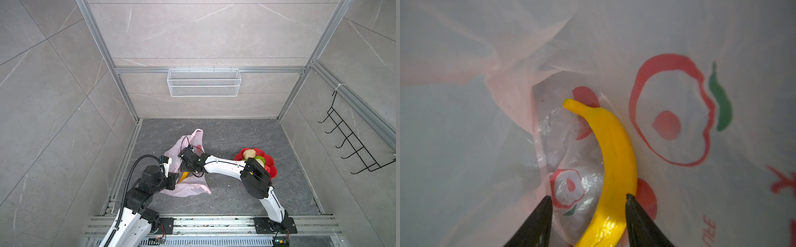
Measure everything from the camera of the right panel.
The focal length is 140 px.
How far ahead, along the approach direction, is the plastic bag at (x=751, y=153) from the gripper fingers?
Something like 1.9 cm.
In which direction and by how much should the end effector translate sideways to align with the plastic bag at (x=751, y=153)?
Probably 12.0 cm to the right.
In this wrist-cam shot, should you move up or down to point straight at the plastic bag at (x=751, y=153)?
Up.
